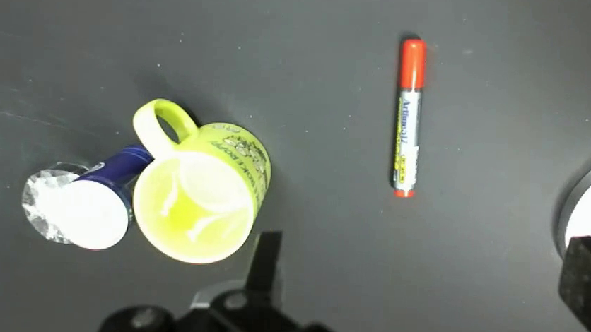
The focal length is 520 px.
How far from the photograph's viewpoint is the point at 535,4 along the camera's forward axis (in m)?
0.402

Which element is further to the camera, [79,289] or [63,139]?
[79,289]

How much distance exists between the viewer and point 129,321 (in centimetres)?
10.6

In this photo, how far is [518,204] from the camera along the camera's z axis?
0.452m

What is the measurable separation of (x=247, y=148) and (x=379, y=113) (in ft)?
0.382

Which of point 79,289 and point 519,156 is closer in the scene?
point 519,156

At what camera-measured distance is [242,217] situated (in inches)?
15.52

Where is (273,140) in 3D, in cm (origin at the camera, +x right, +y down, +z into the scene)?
(-1.8, -2.2, 45.5)

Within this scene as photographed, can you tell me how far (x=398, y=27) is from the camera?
1.368 ft

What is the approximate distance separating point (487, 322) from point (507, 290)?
0.039 meters

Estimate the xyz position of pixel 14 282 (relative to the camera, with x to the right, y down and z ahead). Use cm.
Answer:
(-27.5, 11.6, 52.5)

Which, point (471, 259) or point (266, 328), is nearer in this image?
point (266, 328)

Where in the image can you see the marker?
[408,121]

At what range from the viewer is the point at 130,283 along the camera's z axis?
514mm

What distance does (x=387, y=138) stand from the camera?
0.445 metres

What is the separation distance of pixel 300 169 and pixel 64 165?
0.210 m

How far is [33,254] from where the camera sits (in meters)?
0.513

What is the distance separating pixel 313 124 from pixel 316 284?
0.158 m
